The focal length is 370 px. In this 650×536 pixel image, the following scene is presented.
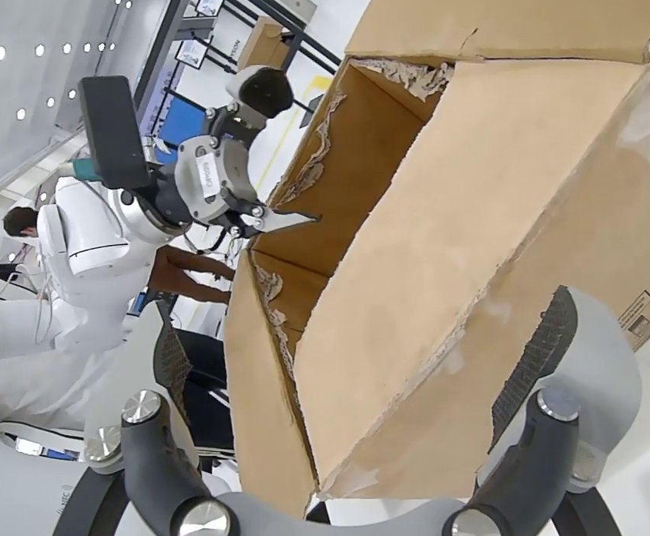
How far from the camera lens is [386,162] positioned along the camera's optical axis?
17.78 inches

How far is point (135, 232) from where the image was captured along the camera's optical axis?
37.3 centimetres

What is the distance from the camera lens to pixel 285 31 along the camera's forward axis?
128.9cm

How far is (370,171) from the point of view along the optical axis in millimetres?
453

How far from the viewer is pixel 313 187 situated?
0.444m

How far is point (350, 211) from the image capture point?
0.474m

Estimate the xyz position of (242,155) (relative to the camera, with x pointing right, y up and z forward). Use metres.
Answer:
(-0.079, 0.101, 0.349)

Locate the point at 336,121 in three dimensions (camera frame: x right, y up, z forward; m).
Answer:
(0.008, 0.159, 0.411)

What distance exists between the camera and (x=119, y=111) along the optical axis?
0.842 ft

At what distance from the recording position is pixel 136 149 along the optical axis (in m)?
0.261

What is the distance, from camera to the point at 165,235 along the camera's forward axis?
37.6 cm

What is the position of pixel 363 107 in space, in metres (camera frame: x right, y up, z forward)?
(0.037, 0.175, 0.409)
